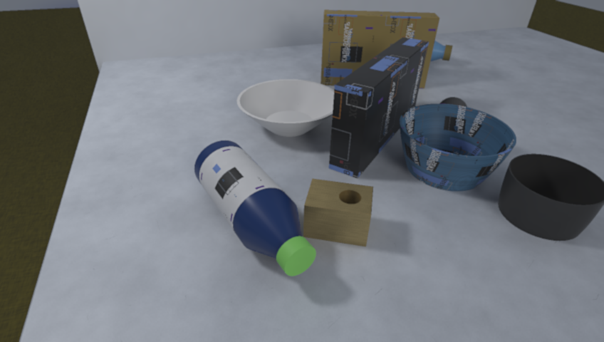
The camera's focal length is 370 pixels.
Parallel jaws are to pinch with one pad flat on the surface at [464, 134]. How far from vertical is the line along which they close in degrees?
71°.

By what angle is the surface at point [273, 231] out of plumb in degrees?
49°.

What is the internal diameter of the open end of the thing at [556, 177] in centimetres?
8.4 cm.

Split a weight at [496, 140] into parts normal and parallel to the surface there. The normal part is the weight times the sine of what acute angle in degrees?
17°.

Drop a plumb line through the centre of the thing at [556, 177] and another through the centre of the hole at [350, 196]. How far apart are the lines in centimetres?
20.7 cm.

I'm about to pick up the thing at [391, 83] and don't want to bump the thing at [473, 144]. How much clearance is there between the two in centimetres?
1.8 cm.

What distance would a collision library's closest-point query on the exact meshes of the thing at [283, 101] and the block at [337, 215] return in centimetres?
11.1 cm.

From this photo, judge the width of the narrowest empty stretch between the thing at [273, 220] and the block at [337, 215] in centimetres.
0.5 cm.

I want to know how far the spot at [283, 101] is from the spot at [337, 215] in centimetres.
27.8 cm.

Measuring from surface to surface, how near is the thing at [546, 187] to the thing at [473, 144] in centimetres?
0.6 cm.

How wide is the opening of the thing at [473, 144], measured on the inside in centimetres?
12.1 cm.

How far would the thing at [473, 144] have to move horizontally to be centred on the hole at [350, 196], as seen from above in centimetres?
16.9 cm.

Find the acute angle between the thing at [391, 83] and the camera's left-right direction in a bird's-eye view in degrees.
58°.

